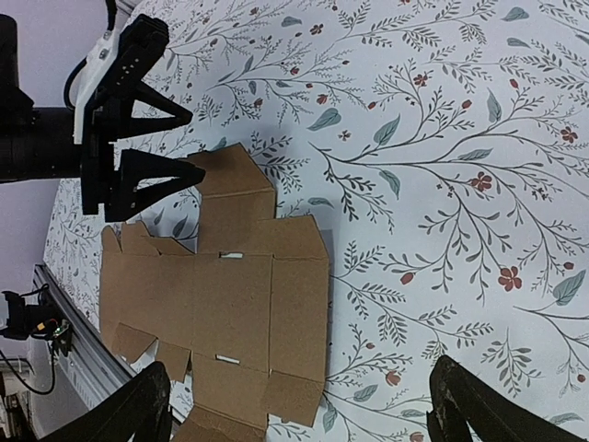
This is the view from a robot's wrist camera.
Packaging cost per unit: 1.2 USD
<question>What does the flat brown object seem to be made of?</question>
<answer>It seems to be made of cardboard.</answer>
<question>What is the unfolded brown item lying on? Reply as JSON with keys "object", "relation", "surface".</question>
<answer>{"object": "unfolded brown item", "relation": "on", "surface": "white floral-patterned covering"}</answer>
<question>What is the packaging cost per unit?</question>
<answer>1.2 USD</answer>
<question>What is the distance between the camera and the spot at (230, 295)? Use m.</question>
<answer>0.30 m</answer>
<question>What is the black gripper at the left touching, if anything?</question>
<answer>Apparently a flap of the flattened box</answer>
